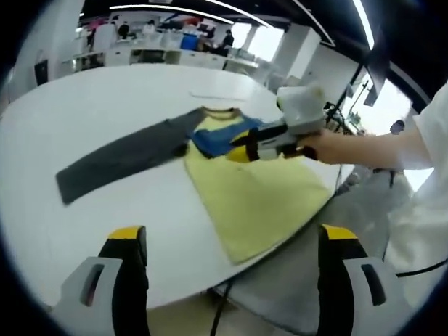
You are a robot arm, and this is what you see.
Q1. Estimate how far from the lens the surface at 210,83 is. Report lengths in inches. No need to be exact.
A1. around 29 in

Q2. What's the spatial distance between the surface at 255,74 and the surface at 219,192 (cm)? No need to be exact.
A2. around 260 cm

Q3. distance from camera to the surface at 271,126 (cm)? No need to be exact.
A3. around 27 cm

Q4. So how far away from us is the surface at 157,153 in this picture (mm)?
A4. around 305 mm

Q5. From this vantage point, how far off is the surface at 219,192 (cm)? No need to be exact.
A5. around 29 cm

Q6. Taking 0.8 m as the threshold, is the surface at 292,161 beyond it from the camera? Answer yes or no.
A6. no

